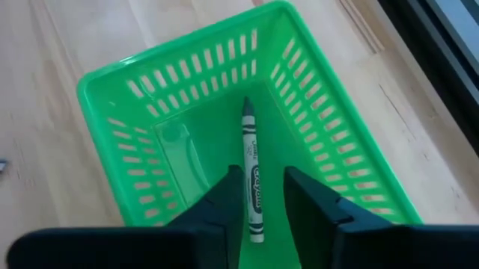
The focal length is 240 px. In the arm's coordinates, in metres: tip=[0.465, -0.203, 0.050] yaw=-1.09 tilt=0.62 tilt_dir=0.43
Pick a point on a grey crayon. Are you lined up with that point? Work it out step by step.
Grey crayon: pixel (253, 179)
Going straight down, the gripper lands at: (259, 182)
Gap right in the image ≈ -0.004 m
Gap up in the image ≈ 0.002 m
Image right, in the arm's axes = (cos(yaw), sin(yaw)) = (cos(-1.09), sin(-1.09)) = (0.462, -0.887)
Image up, in the arm's axes = (-sin(yaw), cos(yaw)) = (0.887, 0.462)
Move = gap right · image right + gap up · image up = -0.004 · (0.462, -0.887) + 0.002 · (0.887, 0.462) = (0.000, 0.004) m
Goal = tip + move = (0.465, -0.203) + (0.000, 0.004) = (0.465, -0.199) m
Distance to move = √(0.000² + 0.004²) = 0.004 m
Lined up (within 0.02 m)? 0.004 < 0.02, so yes
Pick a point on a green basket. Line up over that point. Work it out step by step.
Green basket: pixel (340, 161)
Going straight down, the gripper lands at: (259, 182)
Gap right in the image ≈ 0.044 m
Gap up in the image ≈ 0.010 m
Image right, in the arm's axes = (cos(yaw), sin(yaw)) = (cos(-1.09), sin(-1.09)) = (0.462, -0.887)
Image up, in the arm's axes = (-sin(yaw), cos(yaw)) = (0.887, 0.462)
Move = gap right · image right + gap up · image up = 0.044 · (0.462, -0.887) + 0.010 · (0.887, 0.462) = (0.029, -0.034) m
Goal = tip + move = (0.465, -0.203) + (0.029, -0.034) = (0.494, -0.237) m
Distance to move = √(0.029² + (-0.034)²) = 0.045 m
Already lined up (within 0.02 m)? 0.045 ≥ 0.02, so no
